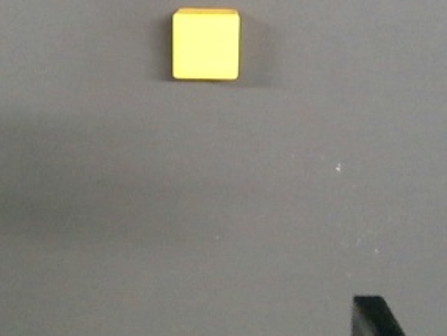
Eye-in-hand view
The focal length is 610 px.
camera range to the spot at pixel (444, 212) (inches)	22.1
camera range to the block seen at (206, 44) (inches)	17.9
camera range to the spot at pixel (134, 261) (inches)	22.6
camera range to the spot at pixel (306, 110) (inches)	20.8
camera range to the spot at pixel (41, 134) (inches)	20.9
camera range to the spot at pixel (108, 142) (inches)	21.1
